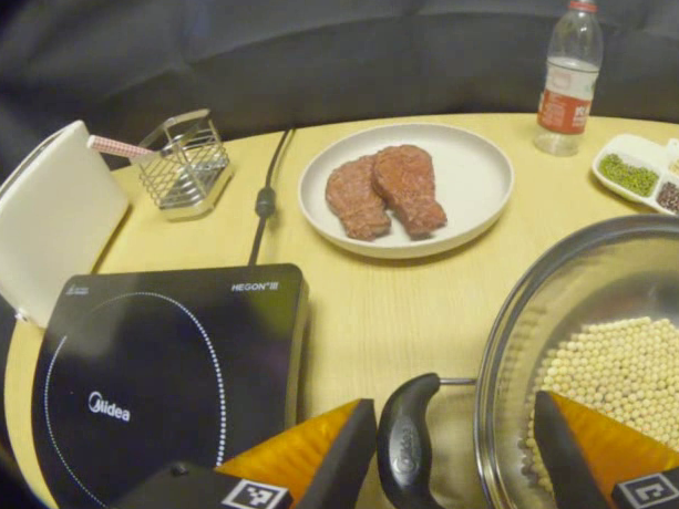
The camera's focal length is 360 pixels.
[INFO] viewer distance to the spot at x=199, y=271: 268 millimeters
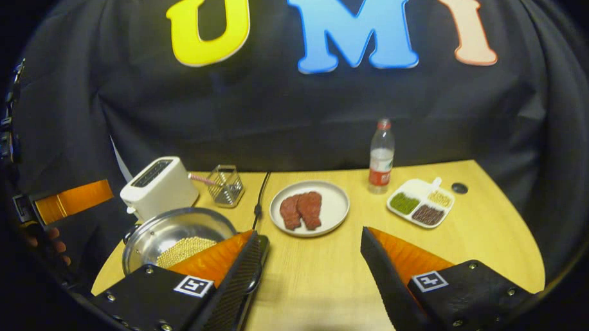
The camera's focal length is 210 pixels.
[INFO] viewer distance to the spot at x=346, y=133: 615 millimeters
